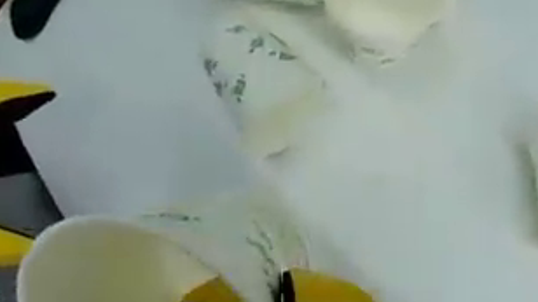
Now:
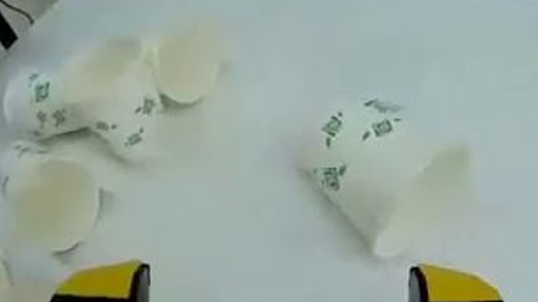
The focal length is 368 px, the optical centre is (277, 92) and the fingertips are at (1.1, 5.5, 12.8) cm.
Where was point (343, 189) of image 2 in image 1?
out of view
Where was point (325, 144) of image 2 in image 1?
out of view
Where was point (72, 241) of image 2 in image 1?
[286, 144]
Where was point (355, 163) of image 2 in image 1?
out of view
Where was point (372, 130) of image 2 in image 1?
out of view
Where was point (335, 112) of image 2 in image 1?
out of view
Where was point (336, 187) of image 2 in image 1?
out of view
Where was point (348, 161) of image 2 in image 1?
out of view
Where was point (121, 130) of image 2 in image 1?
[382, 56]
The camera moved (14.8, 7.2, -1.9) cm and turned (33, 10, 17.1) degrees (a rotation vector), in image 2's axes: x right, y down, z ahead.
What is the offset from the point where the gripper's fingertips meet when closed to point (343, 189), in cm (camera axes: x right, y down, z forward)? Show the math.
Match in image 1: out of view, so can't triangulate
Estimated depth ~ 17.3 cm
Right of the camera ~ 3.2 cm
Down from the camera ~ 4.7 cm
From the fingertips = (right, down, depth) - fingertips = (3.2, 4.7, 17.3) - (1.1, 5.5, 12.8) = (2.1, -0.8, 4.5) cm
If I closed now, would that point be between the fingertips? no
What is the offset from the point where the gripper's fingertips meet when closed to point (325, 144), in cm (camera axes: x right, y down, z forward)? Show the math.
Match in image 1: out of view, so can't triangulate
Estimated depth ~ 18.4 cm
Right of the camera = (x - centre x) * depth / focal length = (325 - 277) * 18.4 / 368 = 2.4 cm
Down from the camera = (y - centre y) * depth / focal length = (144 - 92) * 18.4 / 368 = 2.6 cm
From the fingertips = (right, down, depth) - fingertips = (2.4, 2.6, 18.4) - (1.1, 5.5, 12.8) = (1.3, -2.9, 5.6) cm
If I closed now, would that point be between the fingertips? no
